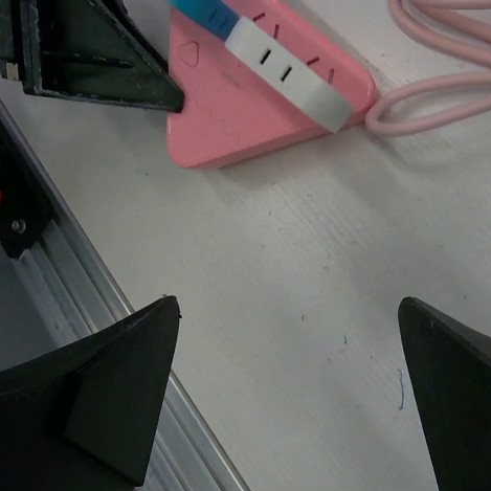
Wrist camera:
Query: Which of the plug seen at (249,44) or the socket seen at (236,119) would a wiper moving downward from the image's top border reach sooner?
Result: the plug
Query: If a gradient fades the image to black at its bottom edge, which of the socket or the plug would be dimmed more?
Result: the socket
